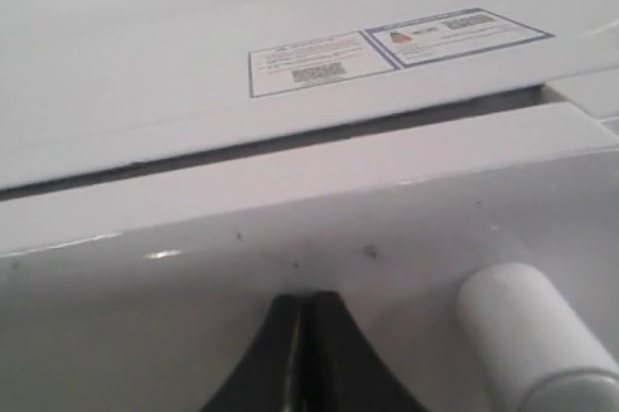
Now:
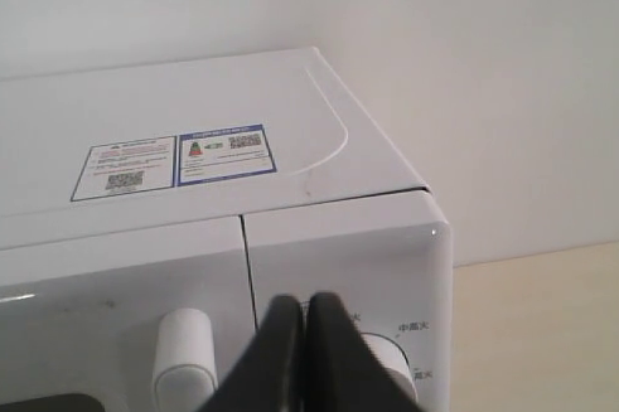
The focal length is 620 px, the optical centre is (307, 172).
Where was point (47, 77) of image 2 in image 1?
[158, 16]
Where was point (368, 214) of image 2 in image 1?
out of view
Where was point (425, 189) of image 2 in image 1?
out of view
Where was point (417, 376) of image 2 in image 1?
out of view
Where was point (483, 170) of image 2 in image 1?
out of view
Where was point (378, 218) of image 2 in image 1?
out of view
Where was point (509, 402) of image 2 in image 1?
out of view
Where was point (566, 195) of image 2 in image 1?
out of view
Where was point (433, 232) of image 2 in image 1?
out of view
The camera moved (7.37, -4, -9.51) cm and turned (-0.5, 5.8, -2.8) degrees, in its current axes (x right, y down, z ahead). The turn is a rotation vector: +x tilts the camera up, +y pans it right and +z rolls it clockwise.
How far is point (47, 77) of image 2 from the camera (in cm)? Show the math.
Same point in image 1: (158, 16)
Lens distortion: small
Without the rotation = (158, 16) rotated by (0.5, -5.8, 2.8) degrees = (98, -3)
Disparity in y = -3 - 77 = -80 px
Pixels from centre = -3 - 172 = -175 px
Depth = (focal length * move down - pixels from centre * move ahead) / disparity = (620 * (-4) - (-175) * (-9.51)) / (-80) = (-2480 - 1664.25) / (-80) = -4144.25 / (-80) = 51.8 cm
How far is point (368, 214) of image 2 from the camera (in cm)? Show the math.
Same point in image 1: out of view, so can't triangulate
Estimated depth ≈ 25.0 cm
